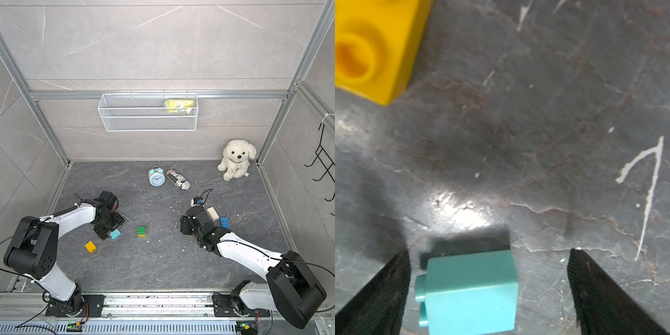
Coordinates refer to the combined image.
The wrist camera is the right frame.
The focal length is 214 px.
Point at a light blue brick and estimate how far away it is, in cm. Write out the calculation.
Position in the image: (469, 293)
Endpoints: (418, 302), (518, 288)
Apparent size = sqrt((518 - 418)^2 + (302 - 288)^2) = 101 px
Physical size: about 4.1 cm
Distance = focal length * physical size / apparent size = 214 * 4.1 / 101 = 8.7 cm
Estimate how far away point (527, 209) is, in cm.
9.4
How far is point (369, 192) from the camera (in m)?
0.081
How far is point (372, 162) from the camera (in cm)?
7.7
